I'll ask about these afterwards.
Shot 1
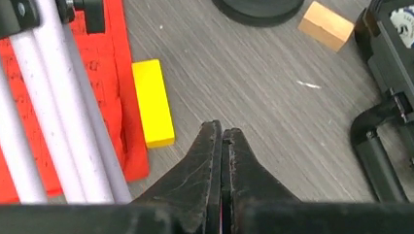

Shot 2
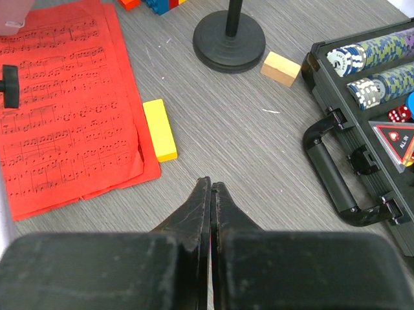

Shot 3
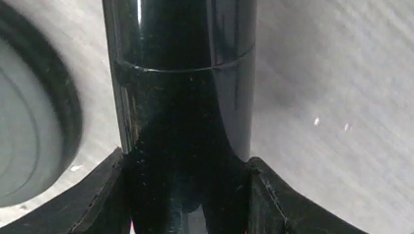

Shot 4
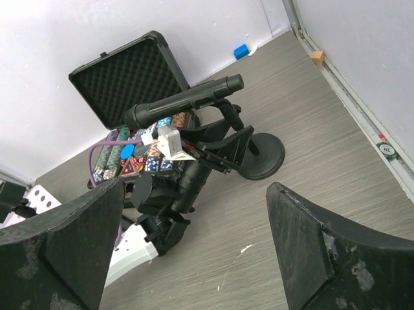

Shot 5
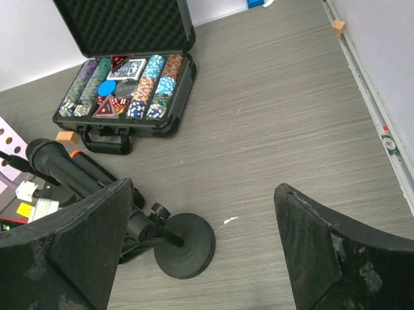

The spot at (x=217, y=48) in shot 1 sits 16.6 inches from the camera.
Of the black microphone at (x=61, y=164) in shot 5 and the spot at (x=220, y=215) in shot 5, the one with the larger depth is the spot at (x=220, y=215) in shot 5.
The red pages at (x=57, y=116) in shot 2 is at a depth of 14.4 inches.
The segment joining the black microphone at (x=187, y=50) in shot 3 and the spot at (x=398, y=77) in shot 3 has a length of 3.8 inches.
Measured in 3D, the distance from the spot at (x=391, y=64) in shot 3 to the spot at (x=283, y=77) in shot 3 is 1.5 inches.
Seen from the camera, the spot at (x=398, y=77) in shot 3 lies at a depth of 6.1 inches.
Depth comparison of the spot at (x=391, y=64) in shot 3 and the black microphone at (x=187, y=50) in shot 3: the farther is the spot at (x=391, y=64) in shot 3.
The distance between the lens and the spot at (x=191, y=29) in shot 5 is 25.1 inches.
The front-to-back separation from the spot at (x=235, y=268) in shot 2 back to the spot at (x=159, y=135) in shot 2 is 12.1 inches.
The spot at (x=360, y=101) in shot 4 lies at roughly 24.4 inches from the camera.
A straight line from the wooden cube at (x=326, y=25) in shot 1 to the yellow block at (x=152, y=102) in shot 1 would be 7.5 inches long.
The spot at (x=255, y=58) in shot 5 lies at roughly 25.8 inches from the camera.
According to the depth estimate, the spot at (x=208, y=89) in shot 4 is 18.0 inches from the camera.
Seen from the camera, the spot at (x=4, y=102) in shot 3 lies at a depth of 6.4 inches.
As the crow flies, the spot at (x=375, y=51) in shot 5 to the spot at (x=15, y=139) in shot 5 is 33.4 inches.
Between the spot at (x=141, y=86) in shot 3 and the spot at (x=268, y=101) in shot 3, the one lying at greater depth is the spot at (x=268, y=101) in shot 3.
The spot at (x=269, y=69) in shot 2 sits 15.6 inches from the camera.
